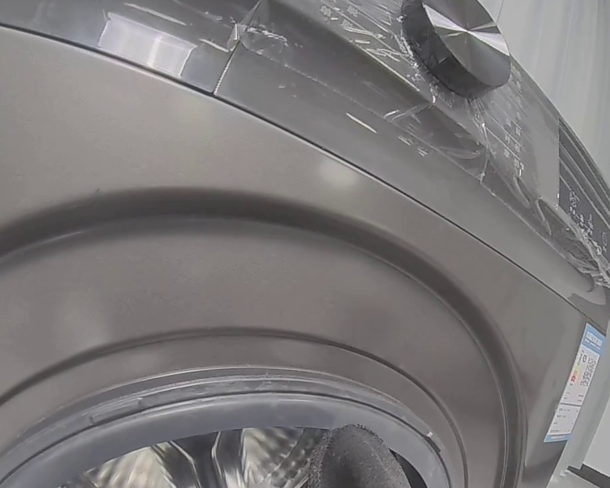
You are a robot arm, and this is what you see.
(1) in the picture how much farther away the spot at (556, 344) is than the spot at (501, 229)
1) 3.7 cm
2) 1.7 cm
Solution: 1
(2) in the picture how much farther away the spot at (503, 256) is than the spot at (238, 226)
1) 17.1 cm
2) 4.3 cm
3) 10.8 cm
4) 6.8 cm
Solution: 2
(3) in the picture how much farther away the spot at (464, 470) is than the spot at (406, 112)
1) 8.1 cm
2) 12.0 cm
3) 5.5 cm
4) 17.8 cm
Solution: 3
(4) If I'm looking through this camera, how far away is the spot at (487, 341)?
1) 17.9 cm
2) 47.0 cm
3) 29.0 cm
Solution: 1
